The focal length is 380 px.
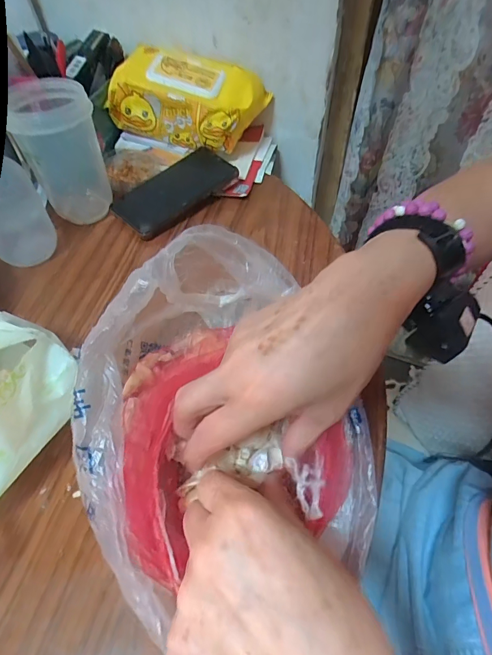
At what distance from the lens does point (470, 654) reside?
298mm

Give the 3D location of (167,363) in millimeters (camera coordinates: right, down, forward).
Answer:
(-69, 31, 333)

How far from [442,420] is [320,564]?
45.7 cm

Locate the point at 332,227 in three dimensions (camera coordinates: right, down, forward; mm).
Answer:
(196, -225, 864)

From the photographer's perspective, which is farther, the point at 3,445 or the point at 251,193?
the point at 251,193

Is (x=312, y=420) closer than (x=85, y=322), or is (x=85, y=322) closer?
(x=312, y=420)

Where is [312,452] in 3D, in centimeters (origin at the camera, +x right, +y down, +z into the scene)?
(4.5, 8.5, 26.1)

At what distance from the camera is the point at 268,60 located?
20.98 inches

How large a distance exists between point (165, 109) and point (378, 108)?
369mm

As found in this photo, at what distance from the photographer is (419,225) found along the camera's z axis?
25.6 centimetres

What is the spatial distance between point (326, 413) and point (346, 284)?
79 mm

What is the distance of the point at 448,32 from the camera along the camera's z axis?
1.856 ft

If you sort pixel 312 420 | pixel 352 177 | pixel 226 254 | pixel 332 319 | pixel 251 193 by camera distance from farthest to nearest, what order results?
pixel 352 177, pixel 251 193, pixel 226 254, pixel 312 420, pixel 332 319

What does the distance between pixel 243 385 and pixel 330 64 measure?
1.640ft

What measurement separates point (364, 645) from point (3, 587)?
0.228m

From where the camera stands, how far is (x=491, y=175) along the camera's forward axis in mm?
310

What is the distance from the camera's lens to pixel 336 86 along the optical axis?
61.0 cm

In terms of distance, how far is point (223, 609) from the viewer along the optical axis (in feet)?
0.557

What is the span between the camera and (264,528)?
0.182 meters

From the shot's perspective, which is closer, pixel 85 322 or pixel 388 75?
pixel 85 322

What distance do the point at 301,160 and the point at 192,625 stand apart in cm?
64.3

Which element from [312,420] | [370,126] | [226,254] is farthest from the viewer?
[370,126]

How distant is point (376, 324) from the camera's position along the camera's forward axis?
8.57 inches
